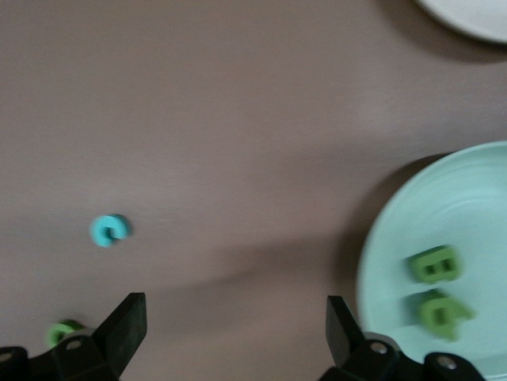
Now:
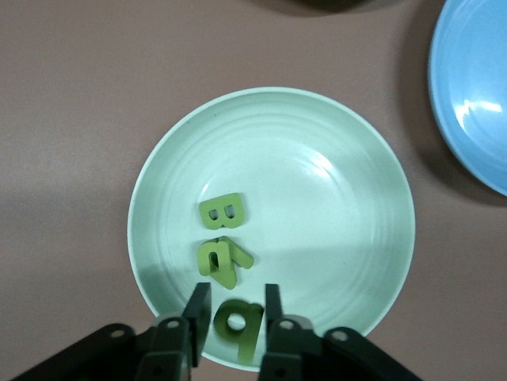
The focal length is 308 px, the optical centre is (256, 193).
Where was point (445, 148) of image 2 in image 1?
out of view
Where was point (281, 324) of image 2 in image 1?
on the gripper
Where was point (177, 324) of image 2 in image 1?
on the gripper
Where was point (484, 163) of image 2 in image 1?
out of view
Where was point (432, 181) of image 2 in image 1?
out of view
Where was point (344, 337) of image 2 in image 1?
on the gripper
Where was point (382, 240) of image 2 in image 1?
out of view
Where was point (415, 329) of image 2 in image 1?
out of view
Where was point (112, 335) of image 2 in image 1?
on the gripper
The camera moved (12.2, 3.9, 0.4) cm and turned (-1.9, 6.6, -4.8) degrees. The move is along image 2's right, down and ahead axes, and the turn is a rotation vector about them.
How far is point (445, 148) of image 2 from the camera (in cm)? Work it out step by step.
Match in image 1: out of view, so can't triangulate
Depth by eye ≈ 23.9 cm
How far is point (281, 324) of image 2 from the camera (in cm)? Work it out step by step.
Match in image 1: it moves with the camera, so can't triangulate
Depth by eye ≈ 12.0 cm
